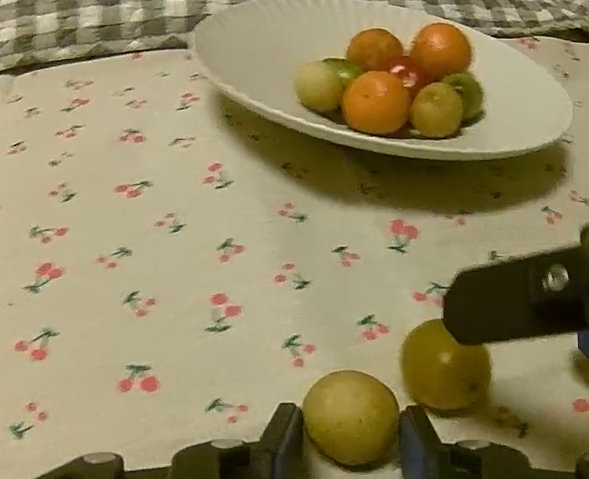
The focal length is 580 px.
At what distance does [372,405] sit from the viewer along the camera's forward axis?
0.145 meters

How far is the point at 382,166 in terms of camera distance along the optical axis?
27.4 cm

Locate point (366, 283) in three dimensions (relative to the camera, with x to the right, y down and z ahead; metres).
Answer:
(0.027, 0.017, 0.220)

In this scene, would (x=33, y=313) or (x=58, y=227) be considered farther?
(x=58, y=227)

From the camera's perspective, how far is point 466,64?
1.040ft

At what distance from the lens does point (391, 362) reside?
0.190 meters

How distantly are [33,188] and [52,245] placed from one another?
4.7cm

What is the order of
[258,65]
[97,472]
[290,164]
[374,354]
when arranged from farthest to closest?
[258,65]
[290,164]
[374,354]
[97,472]

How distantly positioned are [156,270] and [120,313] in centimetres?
2.6

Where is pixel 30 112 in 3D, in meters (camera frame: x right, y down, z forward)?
(-0.160, -0.078, 0.322)

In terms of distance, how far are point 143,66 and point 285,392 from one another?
26.2cm

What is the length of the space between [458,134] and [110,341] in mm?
197

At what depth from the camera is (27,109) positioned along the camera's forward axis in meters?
0.325

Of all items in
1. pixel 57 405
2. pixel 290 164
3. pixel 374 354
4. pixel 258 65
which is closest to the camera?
pixel 57 405

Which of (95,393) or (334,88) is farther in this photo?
(334,88)

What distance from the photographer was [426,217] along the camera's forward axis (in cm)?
25.0

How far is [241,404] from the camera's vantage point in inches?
6.94

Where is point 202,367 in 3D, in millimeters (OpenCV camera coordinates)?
(-31, 42, 187)

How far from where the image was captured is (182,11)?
37.8 cm

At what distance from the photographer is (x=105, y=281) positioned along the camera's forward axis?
21.7 cm

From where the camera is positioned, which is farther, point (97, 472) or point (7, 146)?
point (7, 146)

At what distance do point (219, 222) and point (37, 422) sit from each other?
0.370 feet

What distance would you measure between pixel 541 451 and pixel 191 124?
22.8 cm
